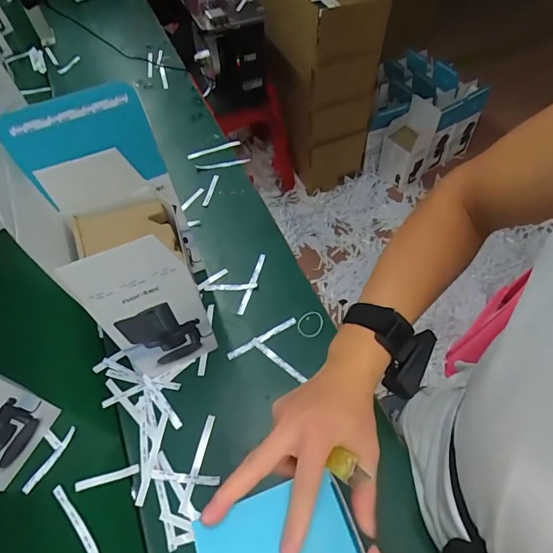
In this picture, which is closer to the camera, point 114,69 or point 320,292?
point 114,69

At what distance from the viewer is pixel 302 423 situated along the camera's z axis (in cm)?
33.2

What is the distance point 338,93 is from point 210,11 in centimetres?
48.2

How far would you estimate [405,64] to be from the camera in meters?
1.638

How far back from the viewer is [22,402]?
1.778 feet

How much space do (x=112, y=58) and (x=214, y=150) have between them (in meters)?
0.424

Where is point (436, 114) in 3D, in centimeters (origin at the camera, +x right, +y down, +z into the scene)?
(60.9, -61.7, 148.8)

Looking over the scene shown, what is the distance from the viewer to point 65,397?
2.293 feet

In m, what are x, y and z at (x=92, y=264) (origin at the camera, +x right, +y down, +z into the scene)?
(-0.174, -0.012, 0.386)

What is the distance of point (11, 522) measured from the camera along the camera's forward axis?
0.552 meters

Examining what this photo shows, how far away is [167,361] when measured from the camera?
0.605 metres

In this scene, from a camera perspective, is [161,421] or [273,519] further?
[161,421]

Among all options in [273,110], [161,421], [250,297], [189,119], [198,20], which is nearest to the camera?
[161,421]

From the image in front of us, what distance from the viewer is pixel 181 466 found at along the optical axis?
1.825 feet

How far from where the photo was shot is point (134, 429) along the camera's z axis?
587 mm

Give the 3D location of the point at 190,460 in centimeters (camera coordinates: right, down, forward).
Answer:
(-11.5, 24.6, 56.0)

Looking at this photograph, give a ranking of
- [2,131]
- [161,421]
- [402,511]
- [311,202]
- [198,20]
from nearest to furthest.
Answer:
[2,131] → [402,511] → [161,421] → [198,20] → [311,202]

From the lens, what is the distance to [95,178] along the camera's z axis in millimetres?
481

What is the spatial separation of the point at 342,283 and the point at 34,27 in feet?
4.115

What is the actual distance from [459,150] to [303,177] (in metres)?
0.690

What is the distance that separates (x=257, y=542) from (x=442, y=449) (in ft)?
0.719

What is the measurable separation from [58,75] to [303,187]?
3.209 feet

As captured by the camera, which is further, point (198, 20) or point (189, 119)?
point (198, 20)
